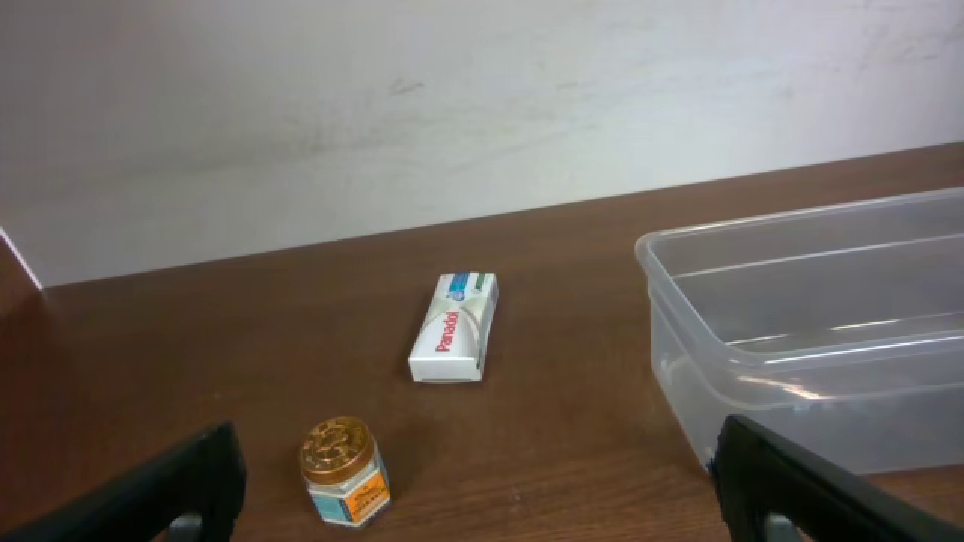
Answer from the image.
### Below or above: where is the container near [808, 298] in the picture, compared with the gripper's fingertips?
above

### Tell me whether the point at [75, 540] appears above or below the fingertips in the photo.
below

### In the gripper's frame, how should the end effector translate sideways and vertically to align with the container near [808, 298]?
right by 22.8 centimetres, down by 9.5 centimetres

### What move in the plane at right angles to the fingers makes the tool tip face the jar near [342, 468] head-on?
left by 7.1 centimetres, down by 12.7 centimetres

